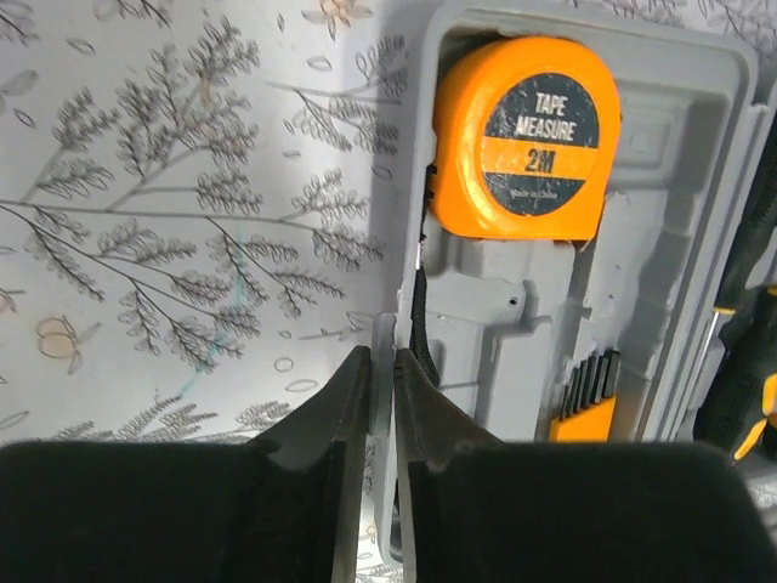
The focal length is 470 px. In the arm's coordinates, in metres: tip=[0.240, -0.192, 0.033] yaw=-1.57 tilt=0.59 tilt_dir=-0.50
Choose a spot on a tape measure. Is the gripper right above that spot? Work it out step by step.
Tape measure: pixel (527, 108)
Spot straight below the gripper: (379, 356)
Error right in the image ≈ 0.042 m
Error up in the image ≈ 0.073 m
Image right, in the arm's axes = (cos(yaw), sin(yaw)) = (cos(-1.57), sin(-1.57)) = (0.001, -1.000)
Image up, in the arm's axes = (-sin(yaw), cos(yaw)) = (1.000, 0.001)
Move = error right · image right + error up · image up = 0.042 · (0.001, -1.000) + 0.073 · (1.000, 0.001) = (0.073, -0.042) m
Target = tip + move = (0.240, -0.192) + (0.073, -0.042) = (0.313, -0.234) m
Distance to move = √(0.073² + (-0.042)²) = 0.084 m
Lined up (within 0.02 m)? 0.084 ≥ 0.02, so no
